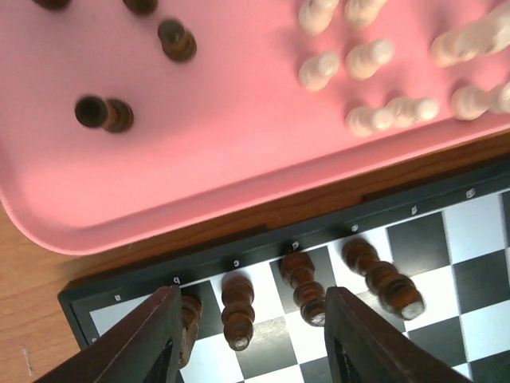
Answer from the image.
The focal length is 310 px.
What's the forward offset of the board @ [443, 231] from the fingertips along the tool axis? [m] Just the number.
0.068

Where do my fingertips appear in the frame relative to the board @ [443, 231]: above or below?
below

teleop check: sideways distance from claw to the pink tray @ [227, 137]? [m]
0.014 left

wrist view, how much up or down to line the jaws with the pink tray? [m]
0.029 up

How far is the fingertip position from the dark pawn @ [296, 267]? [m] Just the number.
0.057

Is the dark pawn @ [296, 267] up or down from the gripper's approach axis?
down

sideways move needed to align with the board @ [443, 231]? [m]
0.100 right

